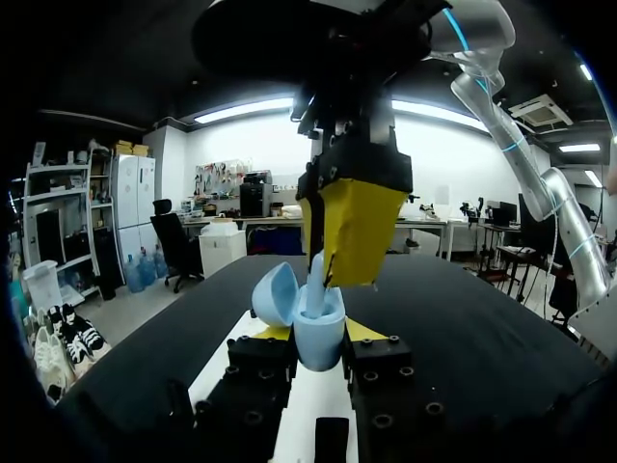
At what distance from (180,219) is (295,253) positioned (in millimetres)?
1967

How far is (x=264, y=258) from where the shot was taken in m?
0.63

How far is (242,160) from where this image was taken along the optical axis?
2.94 metres

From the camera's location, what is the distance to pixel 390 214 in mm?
61

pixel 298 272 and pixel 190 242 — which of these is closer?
pixel 298 272

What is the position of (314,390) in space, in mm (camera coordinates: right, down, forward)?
(-7, 137, 154)

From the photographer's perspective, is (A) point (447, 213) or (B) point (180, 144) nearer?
(A) point (447, 213)

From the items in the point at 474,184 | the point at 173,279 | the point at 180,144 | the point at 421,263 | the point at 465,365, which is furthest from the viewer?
the point at 180,144

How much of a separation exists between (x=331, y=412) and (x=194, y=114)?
13.090 feet

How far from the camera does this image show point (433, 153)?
2.65m

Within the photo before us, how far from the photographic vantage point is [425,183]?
274.0 cm

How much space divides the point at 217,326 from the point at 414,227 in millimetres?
2263

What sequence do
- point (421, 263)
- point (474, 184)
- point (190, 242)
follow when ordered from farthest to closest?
point (474, 184) > point (190, 242) > point (421, 263)

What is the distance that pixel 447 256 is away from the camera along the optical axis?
2563 millimetres

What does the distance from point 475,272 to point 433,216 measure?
1212 millimetres

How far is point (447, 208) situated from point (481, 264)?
91.7 centimetres

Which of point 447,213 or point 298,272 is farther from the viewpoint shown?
point 447,213

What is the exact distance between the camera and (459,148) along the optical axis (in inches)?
101.55

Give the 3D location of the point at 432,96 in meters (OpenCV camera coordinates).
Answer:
(1.633, -2.175, 2.115)

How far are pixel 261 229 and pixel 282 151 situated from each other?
1.25 meters

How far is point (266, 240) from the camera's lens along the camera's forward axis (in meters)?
2.74

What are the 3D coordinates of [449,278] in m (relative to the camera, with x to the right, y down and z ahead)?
(0.320, 0.089, 0.436)

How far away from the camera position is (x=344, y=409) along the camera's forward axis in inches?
5.13
